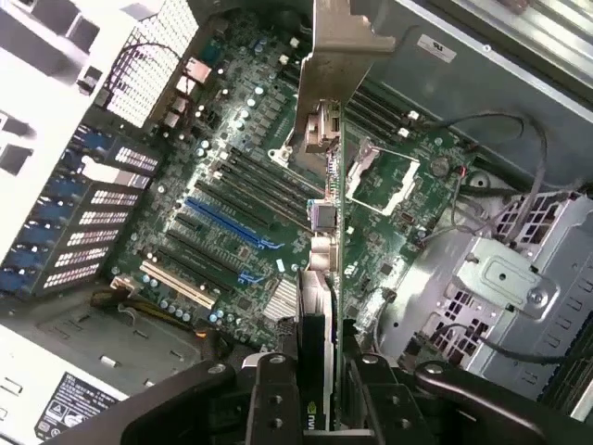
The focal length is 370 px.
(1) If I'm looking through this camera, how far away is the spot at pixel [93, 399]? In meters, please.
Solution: 0.249 m from the camera.
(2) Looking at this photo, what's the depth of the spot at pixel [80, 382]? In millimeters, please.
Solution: Maybe 248 mm.
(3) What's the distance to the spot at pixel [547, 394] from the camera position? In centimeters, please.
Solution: The camera is 32.0 cm from the spot at pixel [547, 394].
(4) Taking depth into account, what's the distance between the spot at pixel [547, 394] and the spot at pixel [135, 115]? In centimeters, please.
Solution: 44.5 cm or so.
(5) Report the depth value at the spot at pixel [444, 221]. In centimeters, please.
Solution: It's about 39.8 cm away.
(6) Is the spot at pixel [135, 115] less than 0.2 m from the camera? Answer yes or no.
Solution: no
